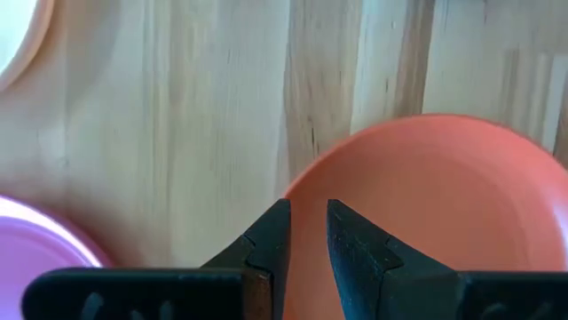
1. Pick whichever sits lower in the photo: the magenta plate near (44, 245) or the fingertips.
The magenta plate near (44, 245) is lower in the photo.
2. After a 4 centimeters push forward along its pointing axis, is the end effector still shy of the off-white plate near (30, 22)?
yes
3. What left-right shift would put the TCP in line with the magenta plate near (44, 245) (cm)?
Measured sideways from the fingers, the position of the magenta plate near (44, 245) is 16.1 centimeters to the left.
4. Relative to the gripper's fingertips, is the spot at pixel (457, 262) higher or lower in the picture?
The spot at pixel (457, 262) is lower in the picture.
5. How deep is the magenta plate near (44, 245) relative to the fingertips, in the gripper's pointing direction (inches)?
Looking down the gripper's axis, the fingertips are behind the magenta plate near (44, 245) by 2.0 inches.
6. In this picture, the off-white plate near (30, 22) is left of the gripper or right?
To center on the off-white plate near (30, 22), the arm must translate left.
